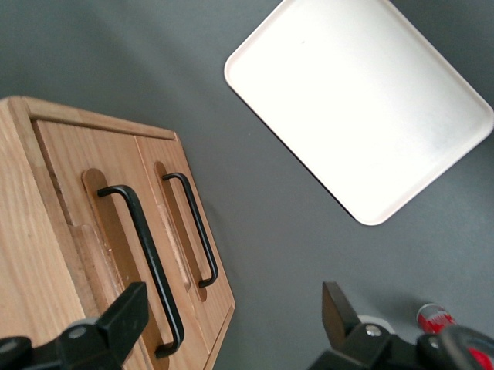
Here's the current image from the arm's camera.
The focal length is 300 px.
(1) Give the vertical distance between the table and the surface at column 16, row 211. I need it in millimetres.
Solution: Approximately 340 millimetres.
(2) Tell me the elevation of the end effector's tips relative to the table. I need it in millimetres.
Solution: Approximately 383 millimetres.
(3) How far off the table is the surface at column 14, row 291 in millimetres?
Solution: Approximately 340 millimetres.
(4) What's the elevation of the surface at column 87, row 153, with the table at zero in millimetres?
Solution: Approximately 269 millimetres.
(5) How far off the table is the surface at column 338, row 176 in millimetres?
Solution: Approximately 0 millimetres.
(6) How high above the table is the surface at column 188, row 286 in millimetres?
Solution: Approximately 162 millimetres.
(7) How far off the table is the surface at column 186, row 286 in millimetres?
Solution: Approximately 165 millimetres.
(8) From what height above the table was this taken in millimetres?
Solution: Approximately 528 millimetres.
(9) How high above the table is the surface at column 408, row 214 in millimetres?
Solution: Approximately 0 millimetres.
